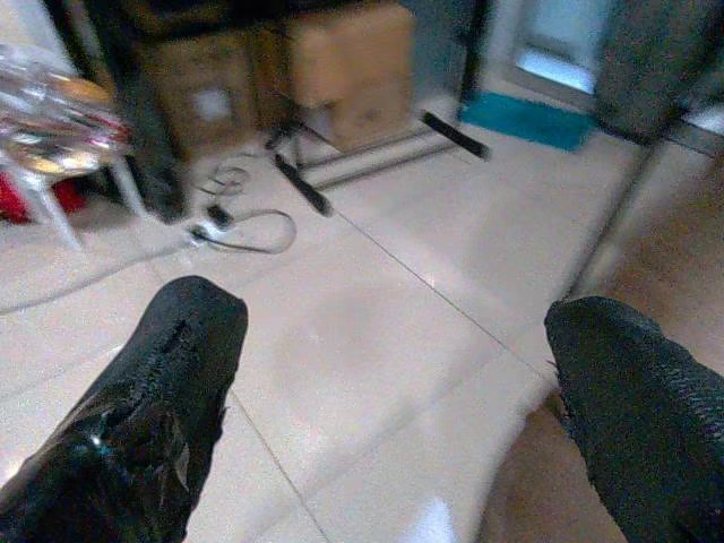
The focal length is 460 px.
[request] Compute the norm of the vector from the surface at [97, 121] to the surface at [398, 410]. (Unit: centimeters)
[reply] approx 97.4 cm
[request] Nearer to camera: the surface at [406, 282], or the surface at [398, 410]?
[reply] The surface at [398, 410] is nearer the lens.
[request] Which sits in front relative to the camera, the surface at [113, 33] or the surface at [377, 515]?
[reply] It looks like the surface at [377, 515] is nearer.
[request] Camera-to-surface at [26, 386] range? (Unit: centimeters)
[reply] Its depth is about 95.0 cm.
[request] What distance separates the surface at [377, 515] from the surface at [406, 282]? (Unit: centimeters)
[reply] About 54.5 cm.
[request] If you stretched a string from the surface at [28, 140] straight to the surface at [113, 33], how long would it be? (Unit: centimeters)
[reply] It comes to 31.7 cm.
